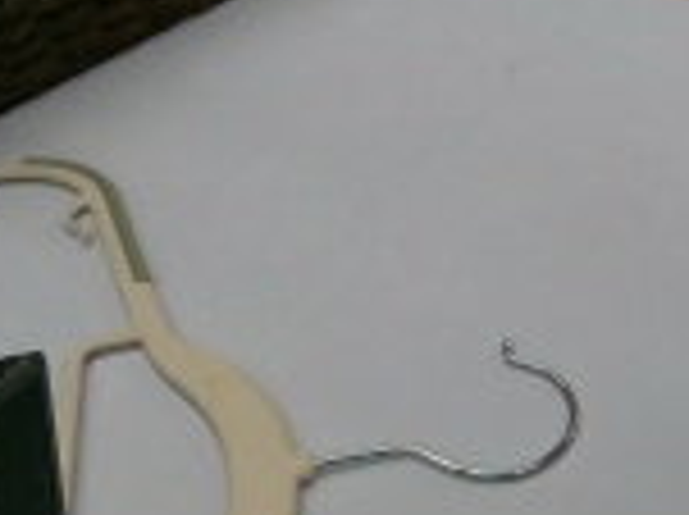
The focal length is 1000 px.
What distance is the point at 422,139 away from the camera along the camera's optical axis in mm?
410

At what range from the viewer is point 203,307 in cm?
34.5

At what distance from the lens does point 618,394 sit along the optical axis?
0.917ft

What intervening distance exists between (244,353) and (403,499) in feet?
0.274

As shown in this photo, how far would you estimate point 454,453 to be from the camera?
10.75 inches

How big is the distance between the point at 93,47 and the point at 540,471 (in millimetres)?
338

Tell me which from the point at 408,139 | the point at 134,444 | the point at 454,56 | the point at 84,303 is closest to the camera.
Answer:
the point at 134,444

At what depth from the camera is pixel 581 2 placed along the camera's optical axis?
48.6 centimetres

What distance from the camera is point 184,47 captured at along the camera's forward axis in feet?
1.690

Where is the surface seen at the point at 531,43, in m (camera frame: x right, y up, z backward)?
(0.087, 0.098, -0.460)

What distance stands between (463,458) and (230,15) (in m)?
0.335

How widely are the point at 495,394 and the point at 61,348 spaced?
5.85 inches

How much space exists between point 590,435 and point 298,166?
18.5 cm

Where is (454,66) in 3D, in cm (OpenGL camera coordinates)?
(5.1, 8.6, -45.6)

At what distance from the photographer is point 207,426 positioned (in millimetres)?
299

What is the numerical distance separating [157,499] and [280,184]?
0.157 metres

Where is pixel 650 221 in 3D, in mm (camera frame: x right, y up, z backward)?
(107, 13, -341)

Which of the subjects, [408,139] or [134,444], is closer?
[134,444]

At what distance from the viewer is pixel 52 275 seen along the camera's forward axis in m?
0.375

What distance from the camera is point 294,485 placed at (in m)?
0.270

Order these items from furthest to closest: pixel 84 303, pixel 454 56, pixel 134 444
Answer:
pixel 454 56 > pixel 84 303 > pixel 134 444

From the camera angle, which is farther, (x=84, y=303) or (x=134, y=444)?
(x=84, y=303)
